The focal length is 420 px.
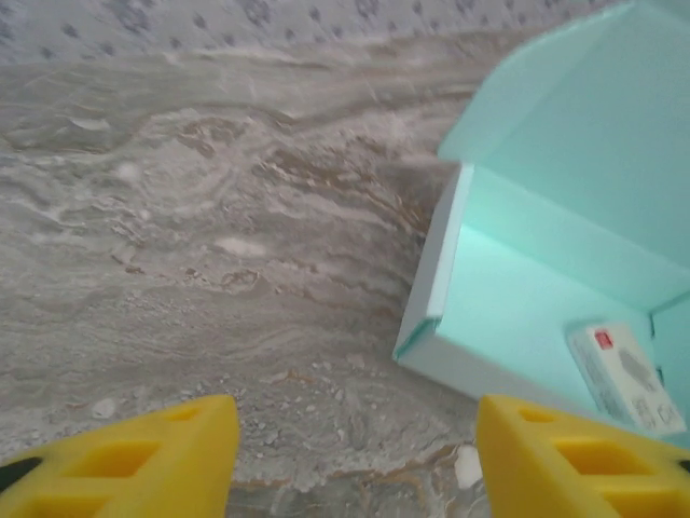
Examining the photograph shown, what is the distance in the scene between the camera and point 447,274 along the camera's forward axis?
16.8 centimetres

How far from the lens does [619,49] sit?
0.543 feet

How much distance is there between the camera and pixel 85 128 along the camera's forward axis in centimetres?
32.8

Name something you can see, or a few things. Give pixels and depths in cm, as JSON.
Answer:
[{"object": "box", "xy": [539, 313], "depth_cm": 23.4}]

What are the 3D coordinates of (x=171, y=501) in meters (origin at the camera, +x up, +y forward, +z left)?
(-0.036, 0.063, 0.027)

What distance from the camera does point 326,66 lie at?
16.00 inches

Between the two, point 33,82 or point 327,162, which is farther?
point 33,82

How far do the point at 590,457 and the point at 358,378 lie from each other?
6.23 inches

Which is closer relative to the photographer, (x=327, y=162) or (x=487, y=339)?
(x=487, y=339)

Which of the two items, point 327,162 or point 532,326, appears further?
point 327,162

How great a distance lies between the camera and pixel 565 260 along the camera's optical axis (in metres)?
0.246

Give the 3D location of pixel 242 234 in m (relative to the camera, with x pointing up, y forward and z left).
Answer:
(0.016, 0.274, 0.070)

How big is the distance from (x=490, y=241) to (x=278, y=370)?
144 millimetres

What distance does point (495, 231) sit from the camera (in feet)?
0.823

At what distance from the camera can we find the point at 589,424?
74 mm

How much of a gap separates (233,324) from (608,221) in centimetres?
20.8

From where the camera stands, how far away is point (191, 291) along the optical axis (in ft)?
0.808

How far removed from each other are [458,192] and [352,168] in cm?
13.4
